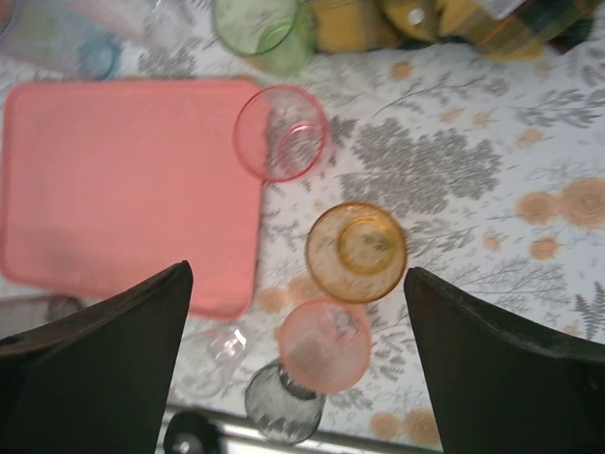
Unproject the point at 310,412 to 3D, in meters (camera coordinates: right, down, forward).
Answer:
(0.007, 0.166, 0.340)

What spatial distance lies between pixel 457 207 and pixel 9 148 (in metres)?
0.58

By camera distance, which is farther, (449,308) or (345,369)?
(345,369)

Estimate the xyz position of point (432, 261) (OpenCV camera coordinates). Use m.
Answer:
(0.129, 0.035, 0.380)

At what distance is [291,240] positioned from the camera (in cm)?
41.9

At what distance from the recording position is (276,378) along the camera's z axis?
1.125 ft

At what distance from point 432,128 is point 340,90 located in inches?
4.06

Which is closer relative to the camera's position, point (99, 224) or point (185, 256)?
point (185, 256)

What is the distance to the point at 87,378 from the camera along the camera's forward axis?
0.08 metres

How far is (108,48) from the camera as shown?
1.530 ft

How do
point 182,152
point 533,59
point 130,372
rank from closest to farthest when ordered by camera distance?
point 130,372 < point 533,59 < point 182,152

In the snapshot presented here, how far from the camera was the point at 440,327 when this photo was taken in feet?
0.36

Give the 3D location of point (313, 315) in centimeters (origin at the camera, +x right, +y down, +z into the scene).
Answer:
(0.9, 7.3, 31.8)

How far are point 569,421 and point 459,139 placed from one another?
1.146 ft

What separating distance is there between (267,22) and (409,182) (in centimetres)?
23.8

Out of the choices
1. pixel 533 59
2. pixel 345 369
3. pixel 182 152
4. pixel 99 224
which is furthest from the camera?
pixel 99 224

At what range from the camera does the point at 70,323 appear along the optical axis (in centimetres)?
8.7

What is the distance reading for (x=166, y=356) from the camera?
0.12 metres

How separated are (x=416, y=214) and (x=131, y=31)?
40.2 centimetres

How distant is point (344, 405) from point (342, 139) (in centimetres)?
28.2

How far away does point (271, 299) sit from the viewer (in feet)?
1.40

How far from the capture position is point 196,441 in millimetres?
422

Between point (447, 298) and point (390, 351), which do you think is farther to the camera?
point (390, 351)
